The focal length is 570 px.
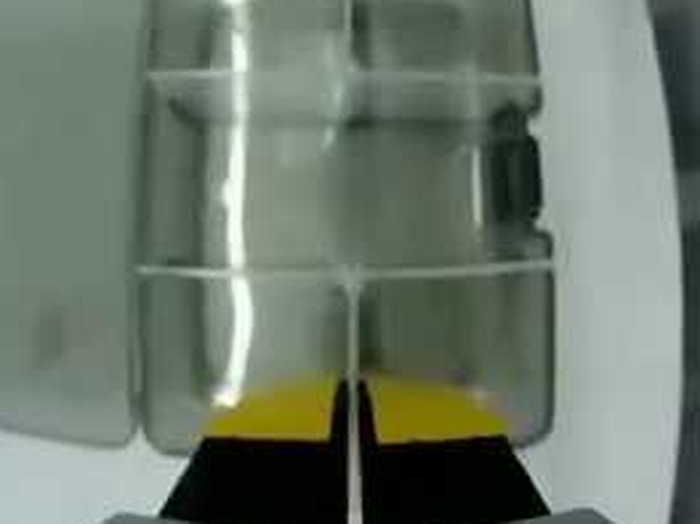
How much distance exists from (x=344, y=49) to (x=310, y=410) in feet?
0.464

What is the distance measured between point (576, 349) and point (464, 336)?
0.047 metres

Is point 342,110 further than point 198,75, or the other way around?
point 342,110

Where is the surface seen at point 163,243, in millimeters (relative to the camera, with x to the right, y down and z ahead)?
(-56, -4, 166)

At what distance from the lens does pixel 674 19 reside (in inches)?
8.92

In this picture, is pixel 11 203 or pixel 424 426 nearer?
pixel 424 426

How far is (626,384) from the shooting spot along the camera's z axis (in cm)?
20.6

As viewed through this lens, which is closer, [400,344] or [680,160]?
[400,344]

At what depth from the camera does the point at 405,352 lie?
0.198 meters

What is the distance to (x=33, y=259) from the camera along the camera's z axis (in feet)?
0.573

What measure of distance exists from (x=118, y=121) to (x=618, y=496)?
0.808 feet

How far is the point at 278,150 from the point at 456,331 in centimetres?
9.0

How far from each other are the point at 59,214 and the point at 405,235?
0.122 m

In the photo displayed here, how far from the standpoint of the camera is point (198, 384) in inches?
7.31

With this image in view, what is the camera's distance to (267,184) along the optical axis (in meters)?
0.196

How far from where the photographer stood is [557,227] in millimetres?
204

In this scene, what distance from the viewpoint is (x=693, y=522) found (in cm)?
21.9

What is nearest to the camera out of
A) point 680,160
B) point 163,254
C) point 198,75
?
point 198,75

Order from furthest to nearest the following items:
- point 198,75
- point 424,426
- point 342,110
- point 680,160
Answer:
point 680,160
point 342,110
point 198,75
point 424,426

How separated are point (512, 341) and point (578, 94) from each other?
0.100 metres

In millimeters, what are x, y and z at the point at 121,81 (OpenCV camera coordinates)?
(-82, -61, 181)

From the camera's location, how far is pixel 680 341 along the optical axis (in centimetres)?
20.7

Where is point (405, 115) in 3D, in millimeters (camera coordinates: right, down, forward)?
(20, -52, 196)
